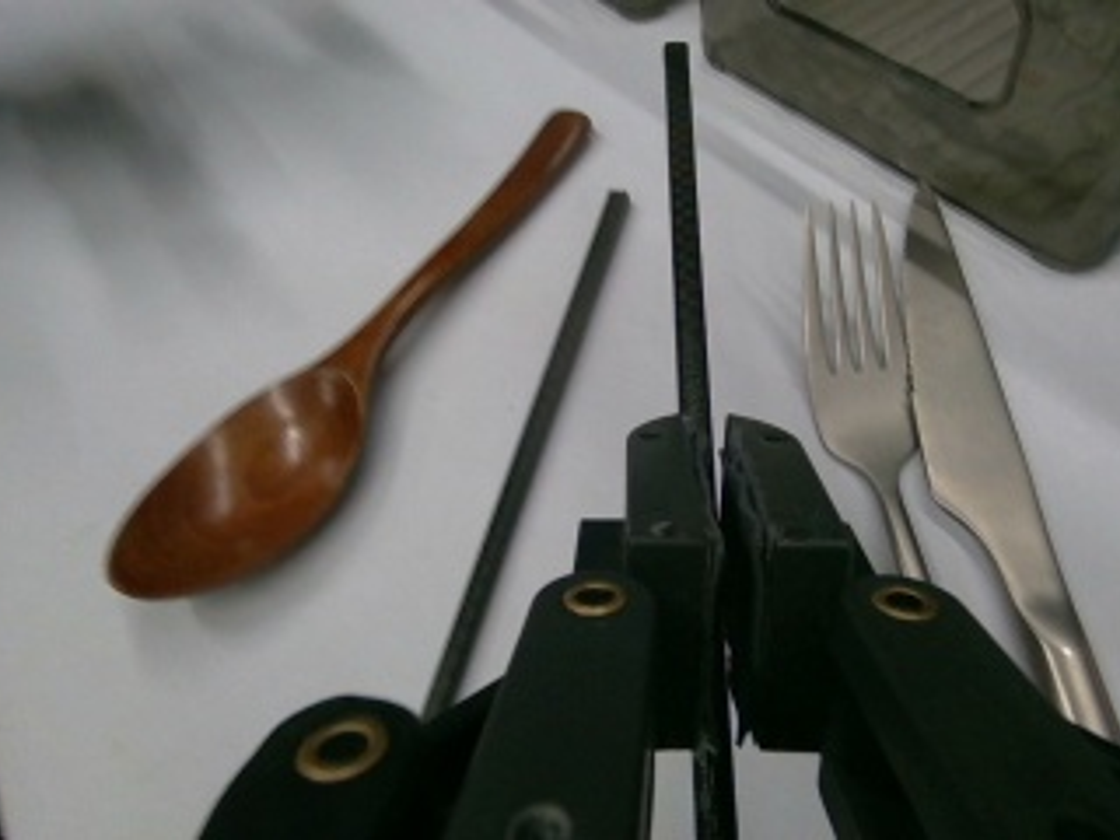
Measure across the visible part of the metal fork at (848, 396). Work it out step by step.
Actual size ≈ 2.2 cm
Opposite edges: (813, 400), (907, 390)
Apparent size = sqrt((907 - 813)^2 + (400 - 390)^2) = 95 px
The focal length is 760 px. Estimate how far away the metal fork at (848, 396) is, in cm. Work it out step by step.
Distance from the camera = focal length * actual size / apparent size = 760 * 2.2 / 95 = 17.6 cm
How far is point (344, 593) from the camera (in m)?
0.167
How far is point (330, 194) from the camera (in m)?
0.248
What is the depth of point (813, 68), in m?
0.221
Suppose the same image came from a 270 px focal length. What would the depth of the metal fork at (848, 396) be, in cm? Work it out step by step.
Distance from the camera = focal length * actual size / apparent size = 270 * 2.2 / 95 = 6.3 cm
